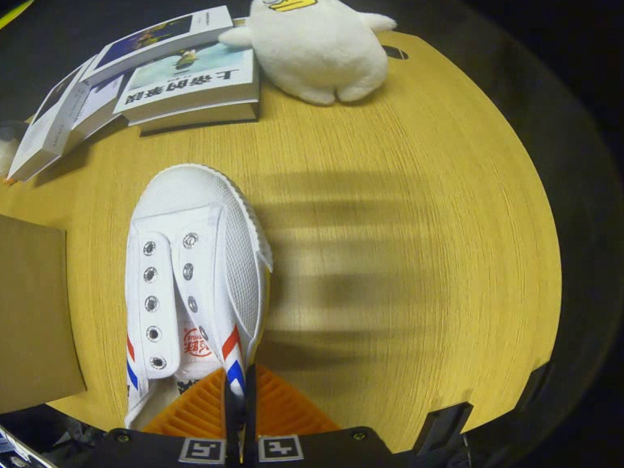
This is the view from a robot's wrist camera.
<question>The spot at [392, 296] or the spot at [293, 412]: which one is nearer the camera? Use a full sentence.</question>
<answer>Looking at the spot at [392, 296] and the spot at [293, 412], the camera sits closer to the spot at [293, 412].</answer>
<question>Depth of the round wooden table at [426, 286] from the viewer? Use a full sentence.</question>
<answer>Looking through the camera, the round wooden table at [426, 286] is about 9.9 inches away.</answer>
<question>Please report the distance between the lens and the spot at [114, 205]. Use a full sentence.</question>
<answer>The camera sees the spot at [114, 205] at a depth of 10.5 inches.</answer>
